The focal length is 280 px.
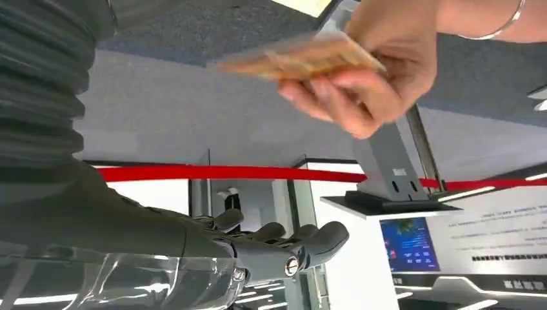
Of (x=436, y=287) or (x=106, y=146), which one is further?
(x=436, y=287)

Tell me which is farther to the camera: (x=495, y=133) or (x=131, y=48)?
(x=495, y=133)

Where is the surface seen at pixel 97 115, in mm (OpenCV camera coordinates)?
(-1289, -306, 2029)

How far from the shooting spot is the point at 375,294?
306.4 cm

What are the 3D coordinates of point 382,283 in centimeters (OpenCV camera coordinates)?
(122.9, 143.6, 314.3)

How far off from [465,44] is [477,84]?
2.217 ft

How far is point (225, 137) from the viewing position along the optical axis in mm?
2672

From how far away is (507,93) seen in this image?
95.93 inches

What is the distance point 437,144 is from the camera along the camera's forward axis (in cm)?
349.8

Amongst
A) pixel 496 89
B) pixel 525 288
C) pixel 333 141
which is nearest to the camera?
pixel 496 89

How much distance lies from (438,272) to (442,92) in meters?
5.367

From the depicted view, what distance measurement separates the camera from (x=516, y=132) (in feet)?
11.207

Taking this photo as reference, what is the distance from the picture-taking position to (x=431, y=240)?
6.241 meters

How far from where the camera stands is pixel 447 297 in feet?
19.407

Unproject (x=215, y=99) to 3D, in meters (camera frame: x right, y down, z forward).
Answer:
(-0.433, -0.428, 2.061)

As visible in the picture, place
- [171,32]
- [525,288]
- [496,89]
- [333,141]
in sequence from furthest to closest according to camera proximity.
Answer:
[525,288] → [333,141] → [496,89] → [171,32]

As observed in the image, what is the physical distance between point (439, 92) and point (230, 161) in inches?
86.17

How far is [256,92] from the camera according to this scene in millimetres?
2047

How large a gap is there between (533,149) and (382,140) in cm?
468.1

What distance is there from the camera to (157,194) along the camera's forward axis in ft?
9.802

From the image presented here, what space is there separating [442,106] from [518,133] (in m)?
1.773

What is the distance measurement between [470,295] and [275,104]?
613.2 cm
